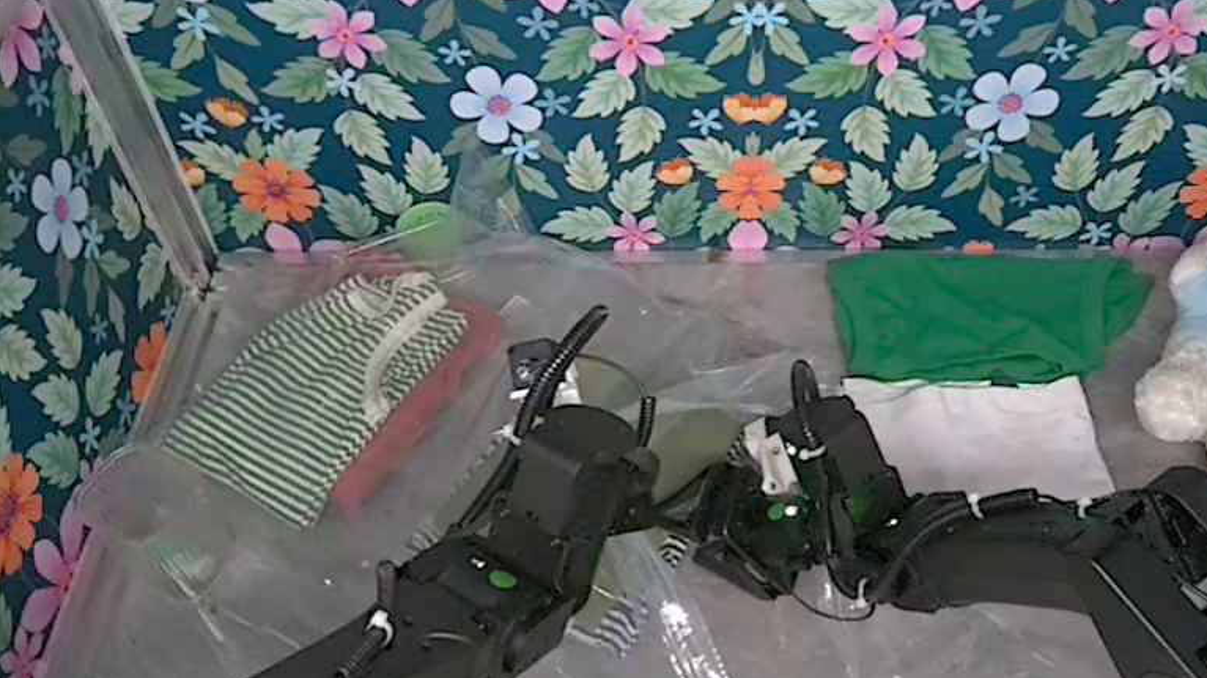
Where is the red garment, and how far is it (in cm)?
(353, 469), 101.3 cm
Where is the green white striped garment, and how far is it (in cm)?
(271, 420), 104.0 cm
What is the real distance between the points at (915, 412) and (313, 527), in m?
0.546
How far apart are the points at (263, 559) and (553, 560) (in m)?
0.449
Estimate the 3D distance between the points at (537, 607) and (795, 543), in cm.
27.9
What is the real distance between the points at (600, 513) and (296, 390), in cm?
49.6
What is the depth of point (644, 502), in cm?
78.4
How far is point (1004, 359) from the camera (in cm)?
112.1
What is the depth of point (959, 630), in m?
0.957
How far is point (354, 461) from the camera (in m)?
1.003
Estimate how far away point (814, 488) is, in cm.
82.4
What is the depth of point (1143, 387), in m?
0.980
